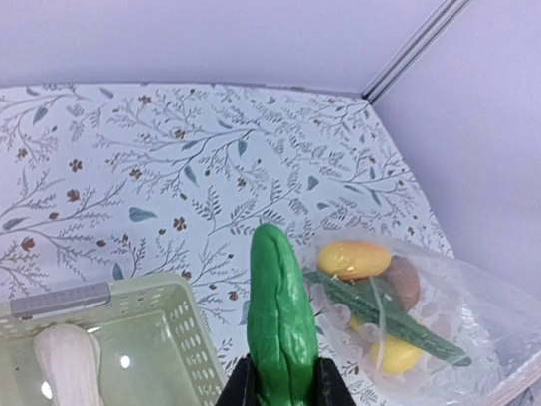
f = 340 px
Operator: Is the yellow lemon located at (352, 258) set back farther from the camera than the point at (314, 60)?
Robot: No
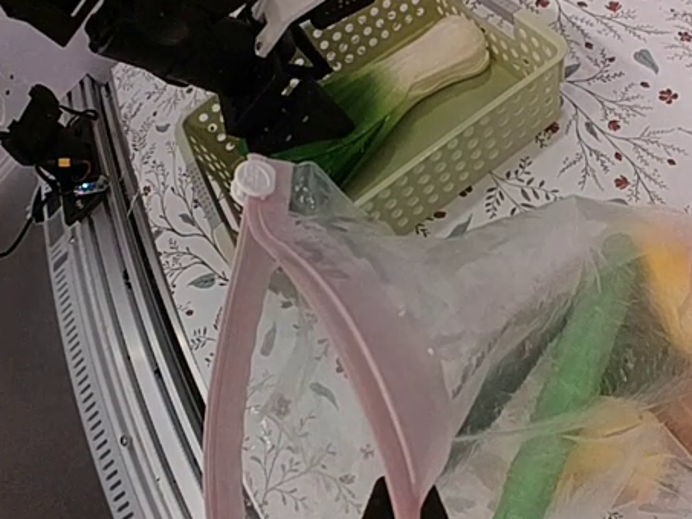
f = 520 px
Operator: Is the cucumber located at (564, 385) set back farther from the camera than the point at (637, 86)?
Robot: No
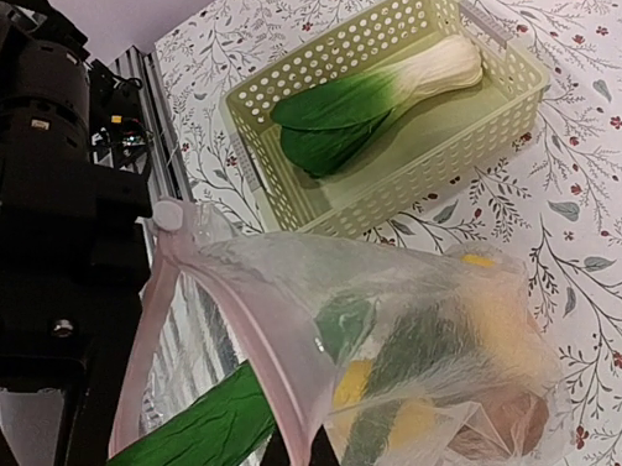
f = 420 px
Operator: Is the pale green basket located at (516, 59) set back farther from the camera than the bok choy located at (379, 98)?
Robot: No
